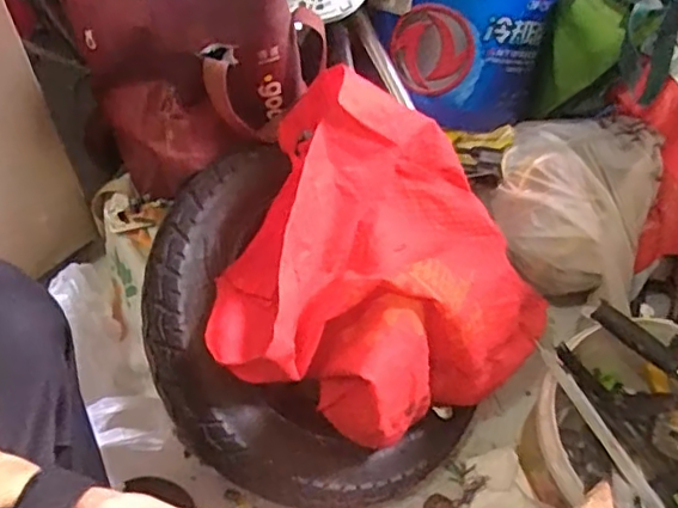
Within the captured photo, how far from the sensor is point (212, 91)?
0.669 meters

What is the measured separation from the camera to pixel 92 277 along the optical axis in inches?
30.79

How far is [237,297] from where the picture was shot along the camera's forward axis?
64.9 centimetres

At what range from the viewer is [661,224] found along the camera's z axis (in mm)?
850

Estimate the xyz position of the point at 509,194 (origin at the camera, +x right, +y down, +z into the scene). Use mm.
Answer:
(202, -71, 818)

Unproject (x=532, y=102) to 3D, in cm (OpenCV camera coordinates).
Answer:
(25.4, -19.9, 90.9)

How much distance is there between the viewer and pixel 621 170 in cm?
84.3

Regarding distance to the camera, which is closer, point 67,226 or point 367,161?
point 367,161

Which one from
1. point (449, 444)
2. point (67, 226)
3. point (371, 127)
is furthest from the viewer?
point (67, 226)

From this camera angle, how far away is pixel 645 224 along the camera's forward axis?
0.868 m

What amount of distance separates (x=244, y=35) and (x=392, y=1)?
0.279 metres

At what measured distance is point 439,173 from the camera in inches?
28.51

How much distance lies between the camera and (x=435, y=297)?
0.610 meters

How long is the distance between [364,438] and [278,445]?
85 mm

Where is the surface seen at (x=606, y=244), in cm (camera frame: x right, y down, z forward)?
(30.6, -1.1, 79.3)

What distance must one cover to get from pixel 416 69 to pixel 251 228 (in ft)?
1.069

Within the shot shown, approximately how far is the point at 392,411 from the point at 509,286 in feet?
0.561

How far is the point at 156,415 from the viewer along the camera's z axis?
2.118 feet

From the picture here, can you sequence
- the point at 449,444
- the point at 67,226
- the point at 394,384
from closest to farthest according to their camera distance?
the point at 394,384
the point at 449,444
the point at 67,226

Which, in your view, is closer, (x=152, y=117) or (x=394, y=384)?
(x=394, y=384)

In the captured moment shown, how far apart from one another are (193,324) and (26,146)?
272mm

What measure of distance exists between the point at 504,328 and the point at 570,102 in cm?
37.2

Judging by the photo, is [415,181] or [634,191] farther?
[634,191]
